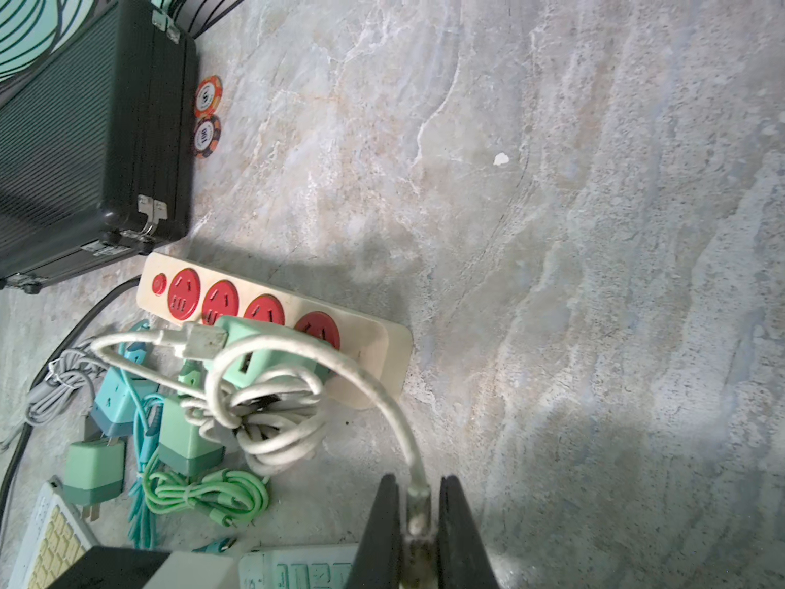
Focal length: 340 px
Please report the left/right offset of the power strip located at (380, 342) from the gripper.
left by 2.1 centimetres
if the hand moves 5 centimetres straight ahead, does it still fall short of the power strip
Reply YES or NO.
YES
